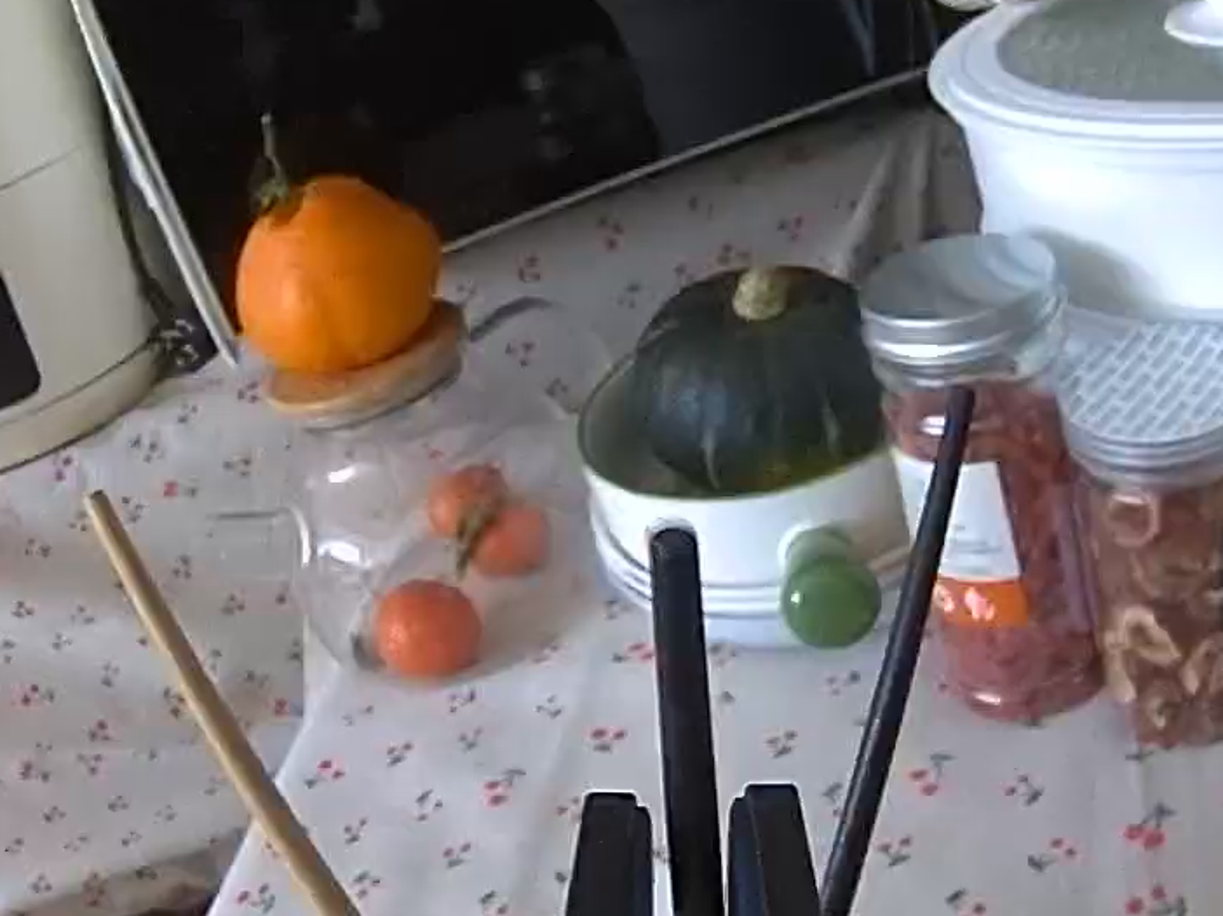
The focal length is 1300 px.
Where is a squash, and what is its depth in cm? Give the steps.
Position in the image: (335, 276)
Edge pixels: (318, 375), (355, 179)
Span in pixels = sqrt((355 - 318)**2 + (375 - 179)**2) = 199 px
Real span ~ 7.6 cm
Distance = focal length * real span / span in pixels = 1300 * 7.6 / 199 = 49.6 cm
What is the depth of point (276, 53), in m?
0.536
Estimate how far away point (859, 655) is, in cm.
46.2
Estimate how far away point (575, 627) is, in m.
0.524
